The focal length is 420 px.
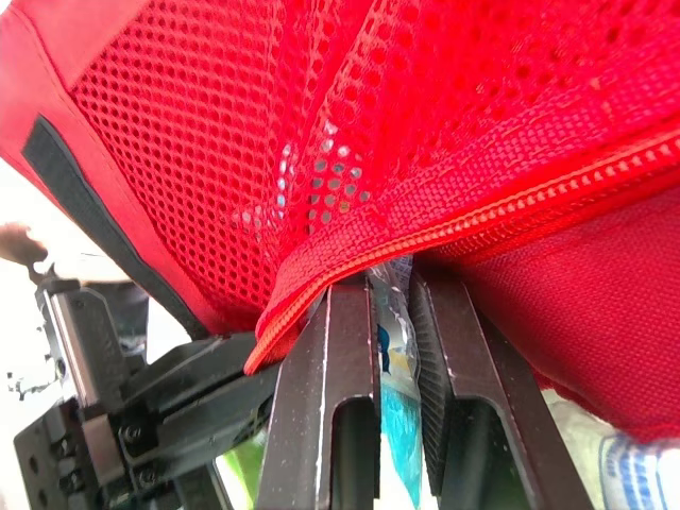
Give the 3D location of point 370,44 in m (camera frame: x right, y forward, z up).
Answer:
(0.005, 0.076, 0.039)

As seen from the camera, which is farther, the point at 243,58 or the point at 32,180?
the point at 32,180

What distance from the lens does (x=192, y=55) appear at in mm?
104

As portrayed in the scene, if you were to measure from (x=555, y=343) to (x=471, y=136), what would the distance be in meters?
0.04

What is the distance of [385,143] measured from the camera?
8.4cm

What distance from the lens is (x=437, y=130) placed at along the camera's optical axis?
78 mm

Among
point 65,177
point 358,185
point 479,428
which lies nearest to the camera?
point 479,428

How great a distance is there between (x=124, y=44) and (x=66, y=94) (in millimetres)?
35

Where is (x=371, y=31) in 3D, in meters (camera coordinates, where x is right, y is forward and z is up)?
(0.005, 0.076, 0.040)

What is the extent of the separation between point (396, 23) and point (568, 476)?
0.07 meters

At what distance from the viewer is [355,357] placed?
0.06 meters

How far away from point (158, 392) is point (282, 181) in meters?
0.07

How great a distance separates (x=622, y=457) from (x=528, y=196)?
5.1 cm

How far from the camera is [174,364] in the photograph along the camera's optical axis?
0.12 metres

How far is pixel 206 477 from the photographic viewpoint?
139 mm

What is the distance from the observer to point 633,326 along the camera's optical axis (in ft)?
0.22

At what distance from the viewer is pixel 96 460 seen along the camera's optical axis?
0.374 ft

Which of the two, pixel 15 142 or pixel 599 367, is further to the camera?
pixel 15 142

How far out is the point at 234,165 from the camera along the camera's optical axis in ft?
0.37

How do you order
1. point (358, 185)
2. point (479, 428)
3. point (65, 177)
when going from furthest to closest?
point (65, 177) → point (358, 185) → point (479, 428)

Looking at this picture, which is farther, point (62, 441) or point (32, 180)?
point (32, 180)

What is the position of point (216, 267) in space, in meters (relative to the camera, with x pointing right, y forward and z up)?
(-0.041, 0.134, -0.005)

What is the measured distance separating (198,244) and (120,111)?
0.153ft
